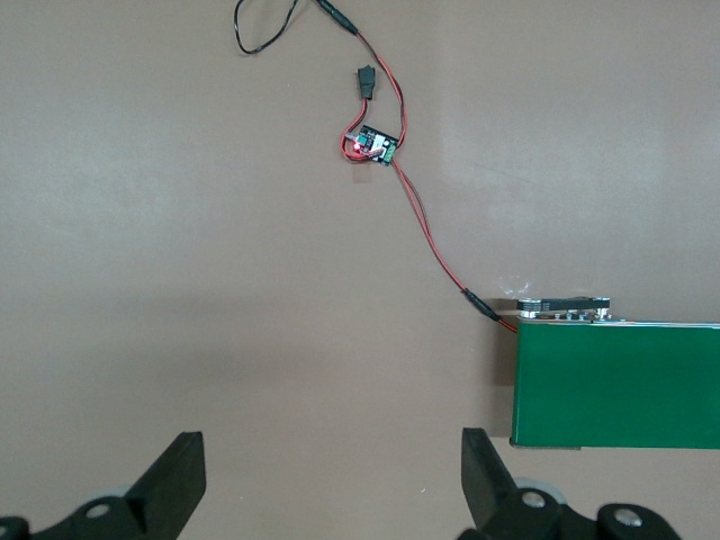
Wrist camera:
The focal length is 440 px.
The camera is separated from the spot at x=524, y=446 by fifty-two centimetres.
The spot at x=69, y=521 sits ten centimetres from the camera.
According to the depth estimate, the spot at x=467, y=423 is fifty-nine centimetres from the camera.
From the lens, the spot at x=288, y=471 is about sixty centimetres away.
